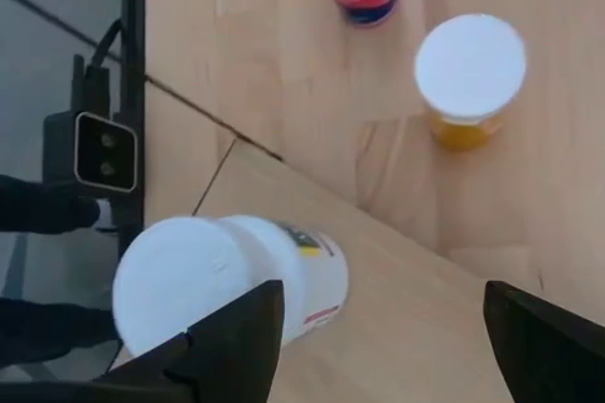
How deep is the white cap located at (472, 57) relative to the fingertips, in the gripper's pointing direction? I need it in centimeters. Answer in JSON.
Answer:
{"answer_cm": 8.6}
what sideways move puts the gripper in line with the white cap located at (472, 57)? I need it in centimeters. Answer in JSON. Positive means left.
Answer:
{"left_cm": -4.0}
